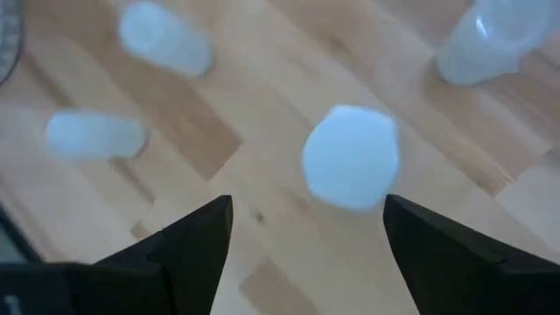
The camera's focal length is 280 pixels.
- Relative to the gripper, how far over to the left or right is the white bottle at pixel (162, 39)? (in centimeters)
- left by 8.4 cm
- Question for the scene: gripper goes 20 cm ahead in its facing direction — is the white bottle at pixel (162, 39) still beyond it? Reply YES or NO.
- NO
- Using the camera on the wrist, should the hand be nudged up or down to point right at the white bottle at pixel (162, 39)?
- up
